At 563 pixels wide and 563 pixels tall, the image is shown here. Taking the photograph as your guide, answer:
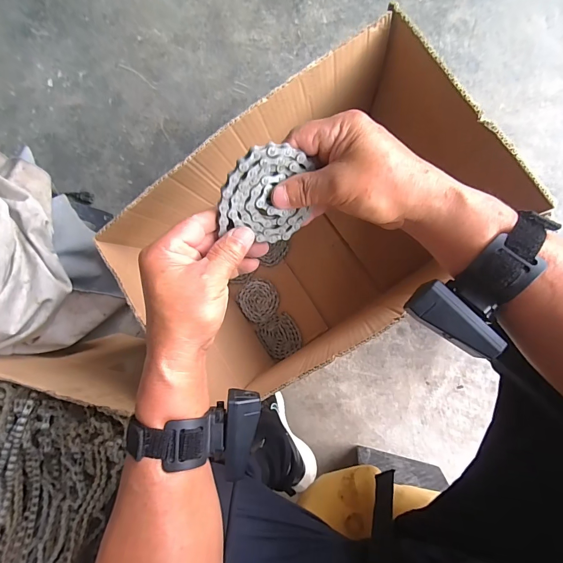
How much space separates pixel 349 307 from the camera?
76.4cm

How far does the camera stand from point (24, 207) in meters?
0.53

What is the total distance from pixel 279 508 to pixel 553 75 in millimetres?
928

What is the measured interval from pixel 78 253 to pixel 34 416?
266 millimetres

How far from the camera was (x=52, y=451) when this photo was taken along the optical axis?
49.9 centimetres

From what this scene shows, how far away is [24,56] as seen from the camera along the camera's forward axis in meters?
0.90

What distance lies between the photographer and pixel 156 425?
10.02 inches

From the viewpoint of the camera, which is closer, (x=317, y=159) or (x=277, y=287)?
(x=317, y=159)

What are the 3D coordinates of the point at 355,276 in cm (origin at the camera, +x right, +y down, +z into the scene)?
(16.5, -1.2, 76.3)

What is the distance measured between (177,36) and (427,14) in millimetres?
580

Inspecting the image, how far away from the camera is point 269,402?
0.73 metres

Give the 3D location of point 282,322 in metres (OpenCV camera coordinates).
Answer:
(0.002, 0.092, 0.774)

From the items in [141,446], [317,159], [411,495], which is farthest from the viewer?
[411,495]

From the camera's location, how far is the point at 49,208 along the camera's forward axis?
58.0cm

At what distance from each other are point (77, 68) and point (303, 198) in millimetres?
937

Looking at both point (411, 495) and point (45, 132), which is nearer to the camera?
point (411, 495)

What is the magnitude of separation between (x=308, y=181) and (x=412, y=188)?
0.251ft

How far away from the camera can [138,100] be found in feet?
2.79

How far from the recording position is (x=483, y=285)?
0.24 meters

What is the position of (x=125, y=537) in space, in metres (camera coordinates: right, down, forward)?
(-0.110, 0.180, 0.241)

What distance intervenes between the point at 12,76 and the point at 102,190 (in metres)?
0.39

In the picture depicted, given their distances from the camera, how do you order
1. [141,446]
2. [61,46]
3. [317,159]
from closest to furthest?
[141,446]
[317,159]
[61,46]

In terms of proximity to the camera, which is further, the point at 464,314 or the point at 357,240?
the point at 357,240
